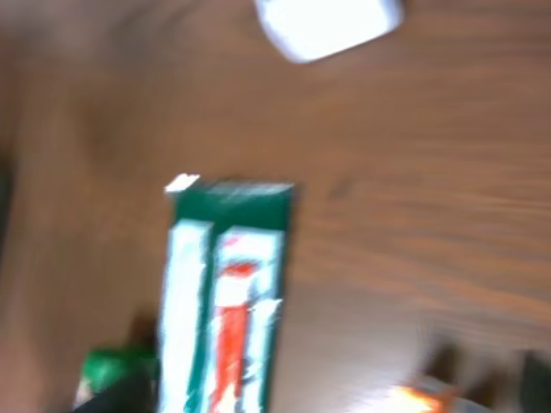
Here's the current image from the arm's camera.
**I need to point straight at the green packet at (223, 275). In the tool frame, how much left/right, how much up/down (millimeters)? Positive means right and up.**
-99, -129

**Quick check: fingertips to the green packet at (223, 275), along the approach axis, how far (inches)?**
11

